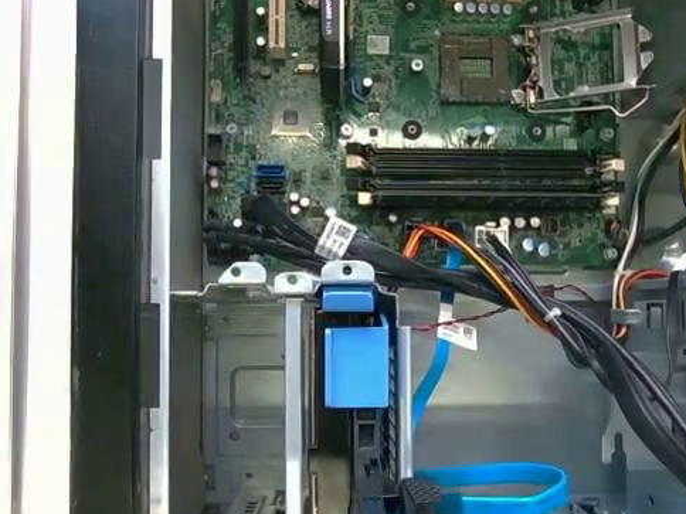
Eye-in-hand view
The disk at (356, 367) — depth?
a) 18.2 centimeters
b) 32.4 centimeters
a)
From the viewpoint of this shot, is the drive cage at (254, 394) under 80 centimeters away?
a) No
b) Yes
b)
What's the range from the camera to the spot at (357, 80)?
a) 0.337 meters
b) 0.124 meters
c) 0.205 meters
a)
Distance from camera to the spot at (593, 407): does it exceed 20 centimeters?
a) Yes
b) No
a)
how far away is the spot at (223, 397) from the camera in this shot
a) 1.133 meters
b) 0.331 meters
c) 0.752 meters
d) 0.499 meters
b)
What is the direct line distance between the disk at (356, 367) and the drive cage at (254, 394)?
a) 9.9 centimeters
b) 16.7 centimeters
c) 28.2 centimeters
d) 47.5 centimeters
b)
